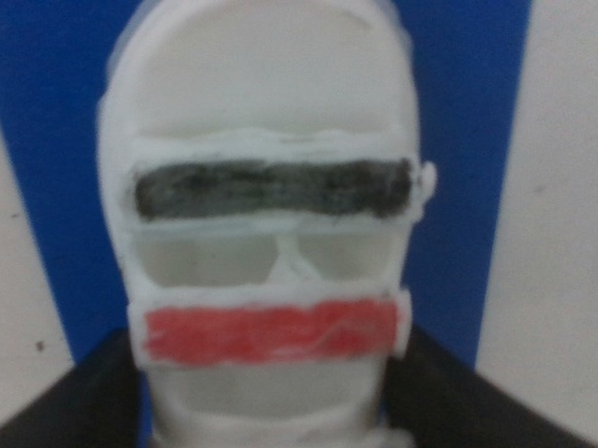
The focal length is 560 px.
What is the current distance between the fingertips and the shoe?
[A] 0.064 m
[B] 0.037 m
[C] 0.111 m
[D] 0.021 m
B
